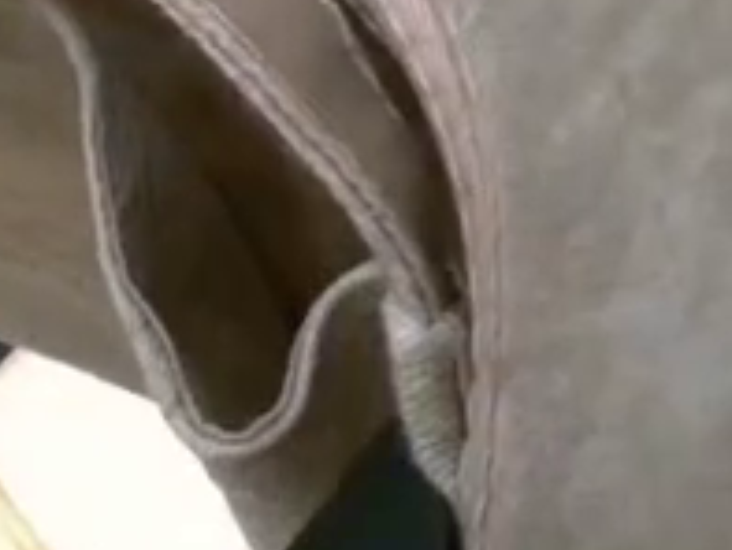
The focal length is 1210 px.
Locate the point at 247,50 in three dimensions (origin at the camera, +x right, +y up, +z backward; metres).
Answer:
(-0.009, 0.017, -0.089)

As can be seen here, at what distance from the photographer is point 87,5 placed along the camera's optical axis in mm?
115

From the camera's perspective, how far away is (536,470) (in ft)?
0.233

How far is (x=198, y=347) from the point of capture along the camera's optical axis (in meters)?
0.116

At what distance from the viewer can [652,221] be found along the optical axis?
6.3cm

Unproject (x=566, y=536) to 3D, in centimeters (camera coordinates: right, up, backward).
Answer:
(1.1, -1.5, -6.8)

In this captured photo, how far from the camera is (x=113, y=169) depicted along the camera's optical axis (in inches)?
4.65

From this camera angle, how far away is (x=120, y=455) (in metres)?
0.554

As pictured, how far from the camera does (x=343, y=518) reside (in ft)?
0.273

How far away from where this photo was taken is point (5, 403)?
2.074 ft

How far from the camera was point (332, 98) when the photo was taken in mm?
88
